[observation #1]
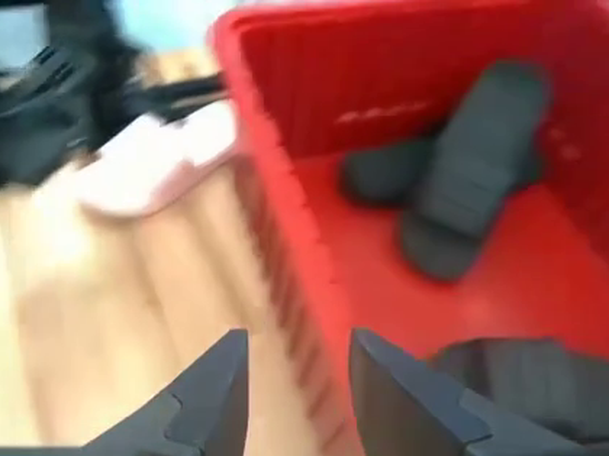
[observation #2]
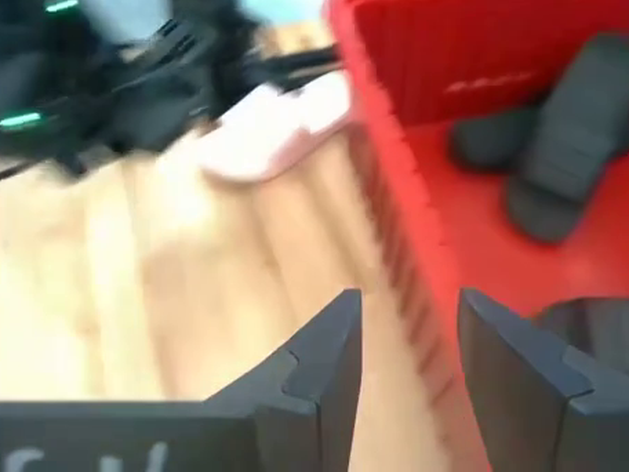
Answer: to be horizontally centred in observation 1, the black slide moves left.
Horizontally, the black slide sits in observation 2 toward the right.
